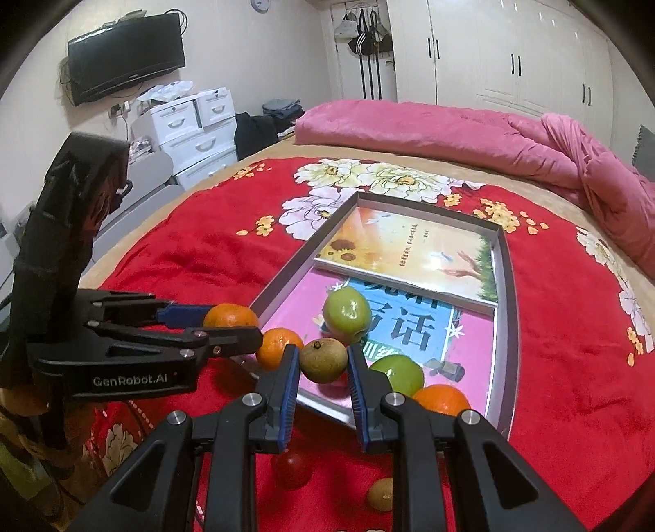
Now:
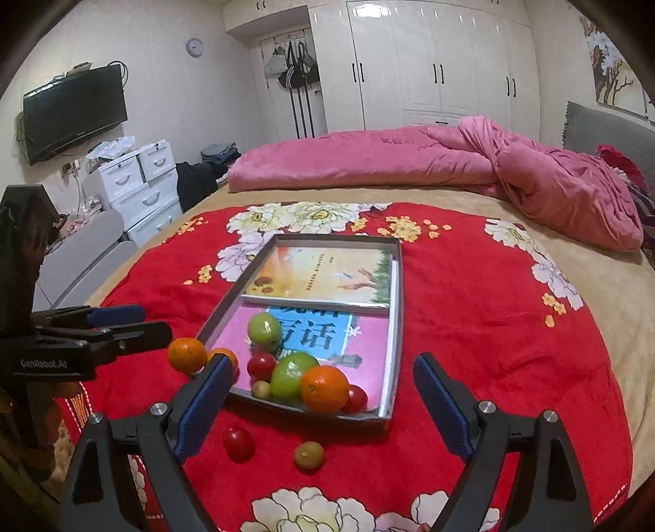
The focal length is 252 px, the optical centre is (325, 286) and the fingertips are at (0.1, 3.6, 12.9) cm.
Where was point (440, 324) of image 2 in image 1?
[545, 339]
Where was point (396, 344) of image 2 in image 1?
[506, 358]
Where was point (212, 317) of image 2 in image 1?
[274, 283]
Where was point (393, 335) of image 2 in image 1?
[501, 344]
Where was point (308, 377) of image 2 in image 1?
[426, 391]
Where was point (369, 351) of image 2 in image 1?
[473, 361]
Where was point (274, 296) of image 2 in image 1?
[358, 267]
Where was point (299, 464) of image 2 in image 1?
[374, 506]
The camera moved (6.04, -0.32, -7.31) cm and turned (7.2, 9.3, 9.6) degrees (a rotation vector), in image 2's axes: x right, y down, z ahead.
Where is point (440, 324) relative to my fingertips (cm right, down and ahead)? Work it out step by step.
Same point in image 1: (545, 339)
Lens distortion: too large to triangulate
Depth ≈ 27.7 cm
Right of the camera ≈ 13.8 cm
Down from the camera ≈ 4.6 cm
From the fingertips = (right, down, depth) - fingertips = (13.8, 4.6, 27.7) - (0.1, 3.6, 12.9) = (13.7, 1.0, 14.8) cm
If I closed now, would that point be between the fingertips? no
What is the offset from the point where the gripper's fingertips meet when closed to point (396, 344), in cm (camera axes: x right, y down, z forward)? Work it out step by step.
Same point in image 1: (506, 358)
Lens distortion: too large to triangulate
Depth ≈ 25.6 cm
Right of the camera ≈ 7.6 cm
Down from the camera ≈ 6.3 cm
From the fingertips = (right, down, depth) - fingertips = (7.6, 6.3, 25.6) - (0.1, 3.6, 12.9) = (7.5, 2.7, 12.7) cm
If I closed now, would that point be between the fingertips? no
